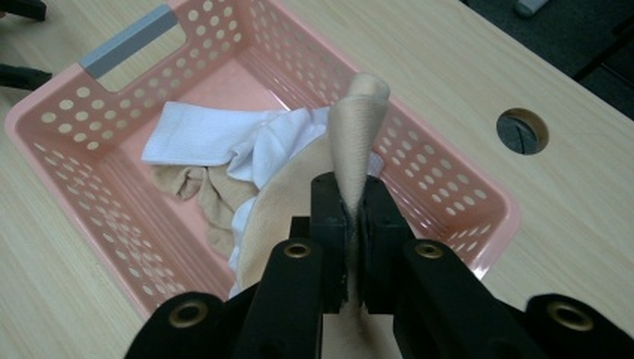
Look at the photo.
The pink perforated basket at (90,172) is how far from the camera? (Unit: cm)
~26.9 cm
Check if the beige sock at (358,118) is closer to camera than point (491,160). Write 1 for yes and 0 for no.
1
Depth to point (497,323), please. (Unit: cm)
~5.1 cm
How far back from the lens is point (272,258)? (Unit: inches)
~2.7 in
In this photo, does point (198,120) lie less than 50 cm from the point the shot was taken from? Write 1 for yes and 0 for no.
1
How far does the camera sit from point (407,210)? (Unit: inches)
~11.3 in
